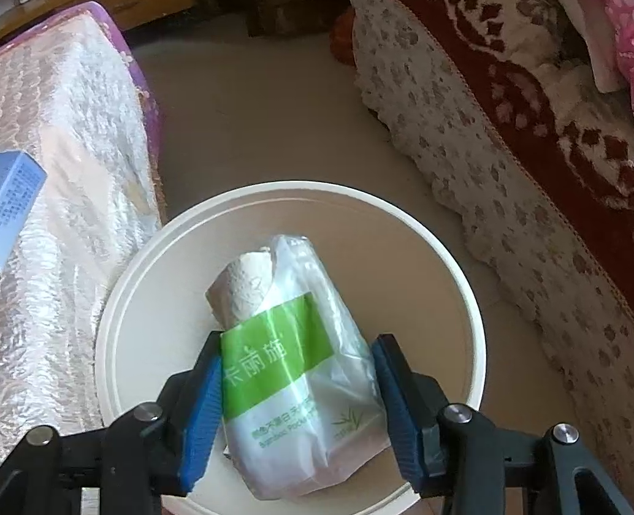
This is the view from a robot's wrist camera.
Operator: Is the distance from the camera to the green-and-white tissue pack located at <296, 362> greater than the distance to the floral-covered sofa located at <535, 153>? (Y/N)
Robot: N
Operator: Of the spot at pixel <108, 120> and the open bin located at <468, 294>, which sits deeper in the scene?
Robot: The spot at pixel <108, 120>
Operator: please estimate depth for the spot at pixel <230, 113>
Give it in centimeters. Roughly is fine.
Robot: About 97 centimeters
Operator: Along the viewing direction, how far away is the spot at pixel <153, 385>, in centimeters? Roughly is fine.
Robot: About 28 centimeters
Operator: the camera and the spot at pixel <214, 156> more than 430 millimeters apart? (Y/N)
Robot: Y
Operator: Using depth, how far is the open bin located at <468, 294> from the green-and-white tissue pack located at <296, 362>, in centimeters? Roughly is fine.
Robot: About 17 centimeters
